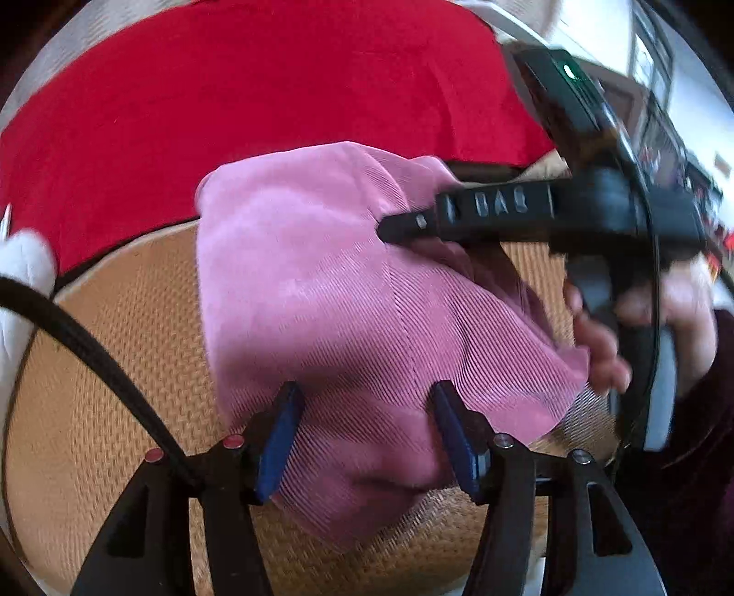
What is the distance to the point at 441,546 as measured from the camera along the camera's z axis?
14.2 centimetres

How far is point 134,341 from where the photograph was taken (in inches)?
8.96

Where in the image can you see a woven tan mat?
[106,413]

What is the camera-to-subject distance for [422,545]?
0.144 m

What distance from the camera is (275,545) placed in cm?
13.6

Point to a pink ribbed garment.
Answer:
(330, 312)

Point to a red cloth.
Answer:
(257, 101)

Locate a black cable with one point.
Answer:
(92, 349)

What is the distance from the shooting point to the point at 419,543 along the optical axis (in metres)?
0.145

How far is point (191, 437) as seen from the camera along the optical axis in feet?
0.598
